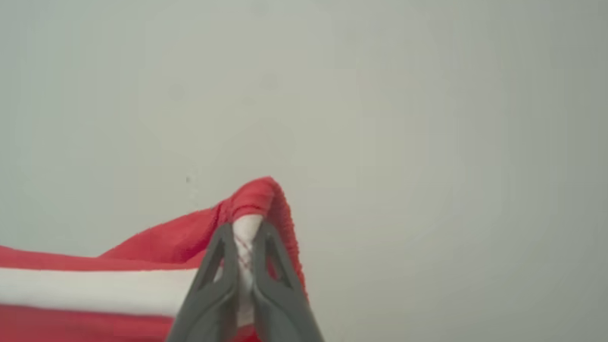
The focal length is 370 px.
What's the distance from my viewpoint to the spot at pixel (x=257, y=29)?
16.8in

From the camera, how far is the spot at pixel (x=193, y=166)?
19.1in

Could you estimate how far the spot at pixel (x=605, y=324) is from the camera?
13.9in

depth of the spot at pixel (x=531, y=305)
14.7in

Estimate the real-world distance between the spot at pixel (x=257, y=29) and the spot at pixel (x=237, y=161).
5.8in

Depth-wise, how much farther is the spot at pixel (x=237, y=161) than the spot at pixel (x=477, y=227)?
3.1in

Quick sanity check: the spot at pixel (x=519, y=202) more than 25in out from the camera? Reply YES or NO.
NO

